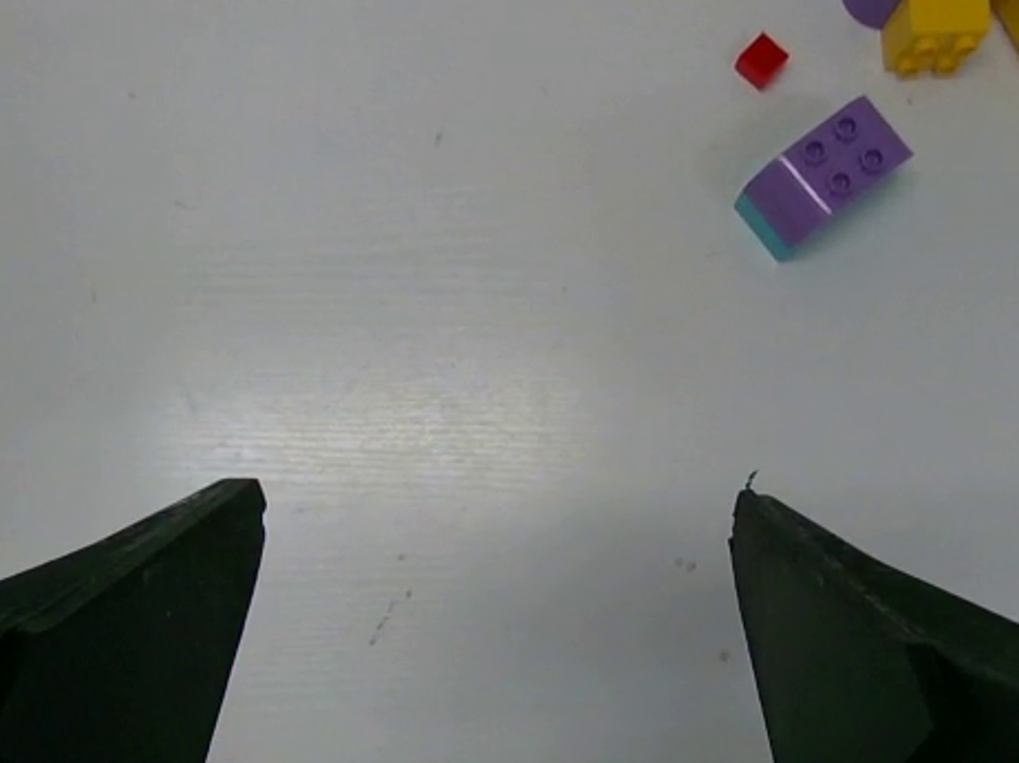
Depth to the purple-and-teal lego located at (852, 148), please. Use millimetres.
333
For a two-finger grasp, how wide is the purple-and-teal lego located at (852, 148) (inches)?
1.2
